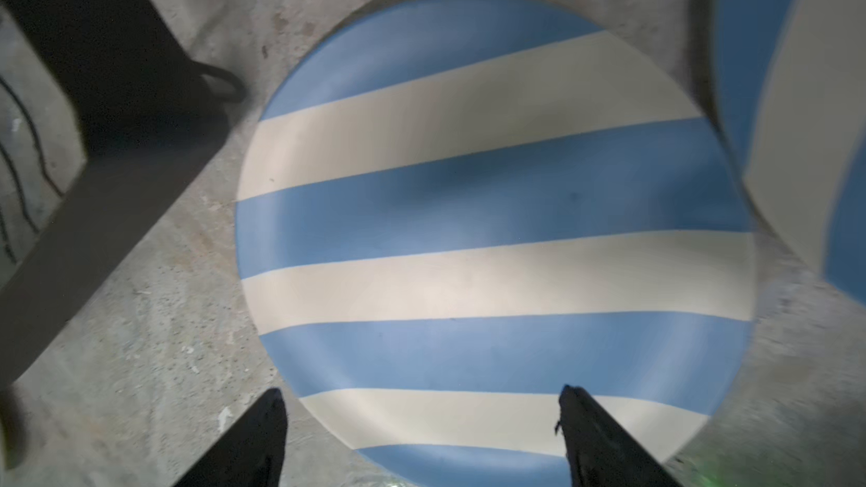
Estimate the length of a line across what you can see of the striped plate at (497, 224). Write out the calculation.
Real size ≈ 21.1 cm
Edges: (265, 349), (721, 147)
Size in the image = sqrt((721 - 265)^2 + (349 - 147)^2) = 499 px
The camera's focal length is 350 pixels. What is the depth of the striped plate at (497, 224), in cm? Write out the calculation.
Distance = focal length * real size / size in the image = 350 * 21.1 / 499 = 14.8 cm
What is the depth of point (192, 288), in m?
0.200
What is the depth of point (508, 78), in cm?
12.8
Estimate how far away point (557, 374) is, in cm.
15.1
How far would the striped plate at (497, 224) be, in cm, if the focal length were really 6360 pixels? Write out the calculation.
Distance = focal length * real size / size in the image = 6360 * 21.1 / 499 = 268.9 cm
